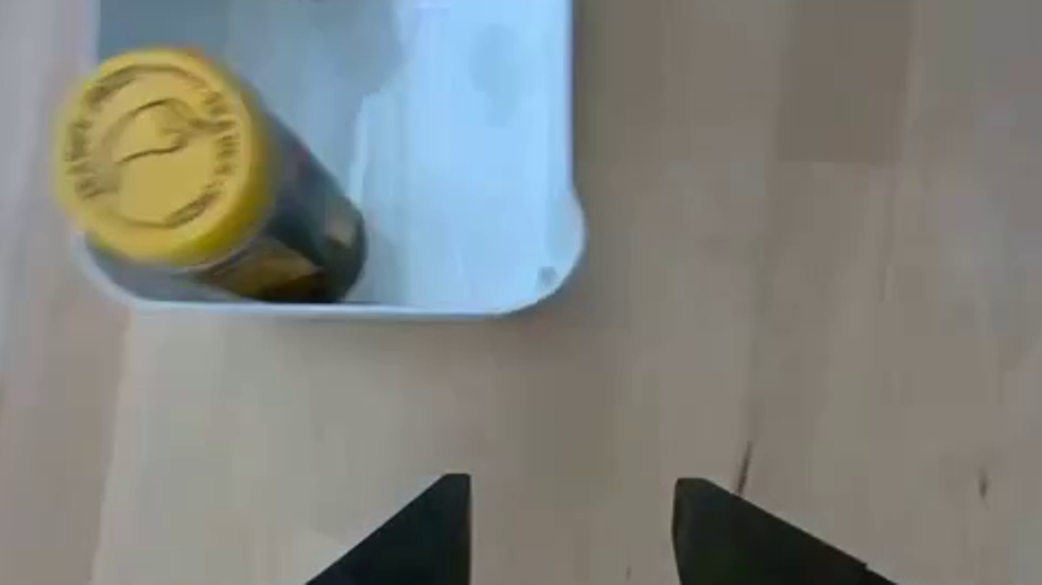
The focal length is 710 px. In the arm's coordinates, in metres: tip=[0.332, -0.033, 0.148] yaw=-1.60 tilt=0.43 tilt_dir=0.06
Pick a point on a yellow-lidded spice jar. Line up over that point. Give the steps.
Yellow-lidded spice jar: pixel (202, 195)
Where the gripper would land: (538, 472)
Offset right in the picture: about -0.076 m
Offset up in the picture: about 0.066 m
Picture right, in the arm's axes = (cos(yaw), sin(yaw)) = (cos(-1.60), sin(-1.60)) = (-0.029, -1.000)
Picture up, in the arm's axes = (-sin(yaw), cos(yaw)) = (1.000, -0.029)
Move = offset right * picture right + offset up * picture up = -0.076 * (-0.029, -1.000) + 0.066 * (1.000, -0.029) = (0.068, 0.074) m
New position = tip + move = (0.332, -0.033) + (0.068, 0.074) = (0.400, 0.041) m
Length of the move = sqrt(0.068^2 + 0.074^2) = 0.100 m
Already lined up (within 0.02 m)? 0.100 >= 0.02, so no
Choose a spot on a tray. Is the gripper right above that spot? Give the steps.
Tray: pixel (413, 75)
Where the gripper would land: (538, 472)
Offset right in the picture: about -0.045 m
Offset up in the picture: about 0.150 m
Picture right, in the arm's axes = (cos(yaw), sin(yaw)) = (cos(-1.60), sin(-1.60)) = (-0.029, -1.000)
Picture up, in the arm's axes = (-sin(yaw), cos(yaw)) = (1.000, -0.029)
Move = offset right * picture right + offset up * picture up = -0.045 * (-0.029, -1.000) + 0.150 * (1.000, -0.029) = (0.151, 0.041) m
New position = tip + move = (0.332, -0.033) + (0.151, 0.041) = (0.483, 0.008) m
Length of the move = sqrt(0.151^2 + 0.041^2) = 0.156 m
Lined up (within 0.02 m)? 0.156 >= 0.02, so no
